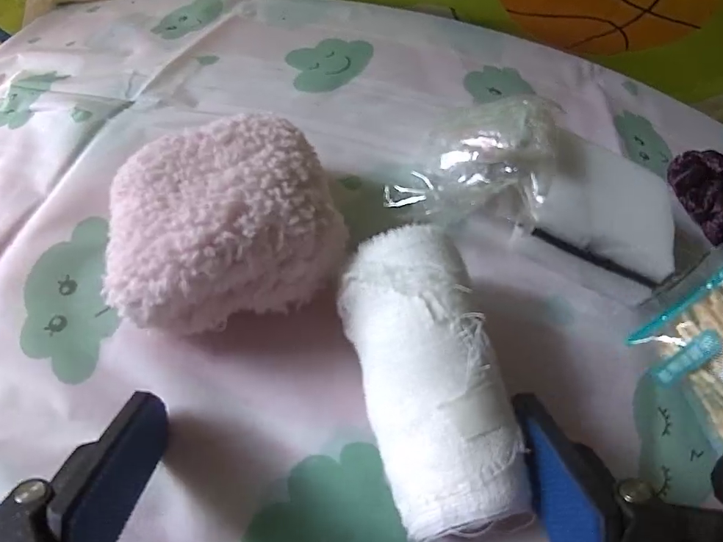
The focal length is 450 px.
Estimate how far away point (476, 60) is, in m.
0.242
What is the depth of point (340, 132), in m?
0.191
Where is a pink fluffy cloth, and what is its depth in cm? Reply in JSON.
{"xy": [225, 219], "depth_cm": 11.4}
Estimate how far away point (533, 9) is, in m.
0.227
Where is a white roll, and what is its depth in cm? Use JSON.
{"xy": [438, 405], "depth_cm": 9.7}
